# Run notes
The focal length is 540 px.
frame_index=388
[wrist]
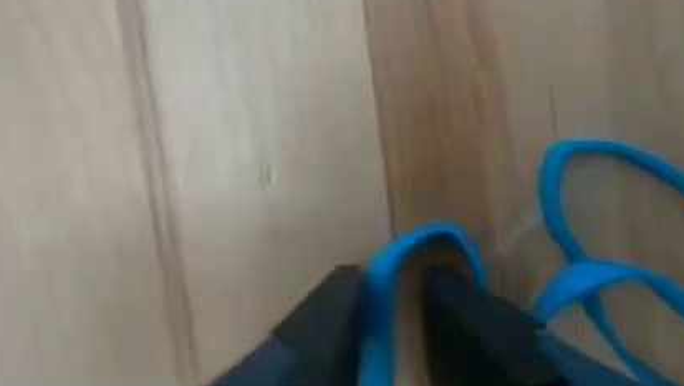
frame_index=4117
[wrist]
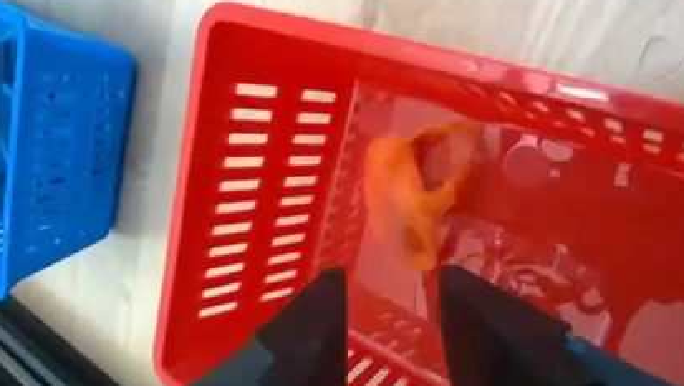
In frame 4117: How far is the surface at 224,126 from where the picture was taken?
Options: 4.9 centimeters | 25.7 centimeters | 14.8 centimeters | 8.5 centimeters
14.8 centimeters
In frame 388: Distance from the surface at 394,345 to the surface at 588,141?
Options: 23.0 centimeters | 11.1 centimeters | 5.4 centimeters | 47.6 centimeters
5.4 centimeters
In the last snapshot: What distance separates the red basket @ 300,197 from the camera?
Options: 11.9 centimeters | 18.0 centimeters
18.0 centimeters
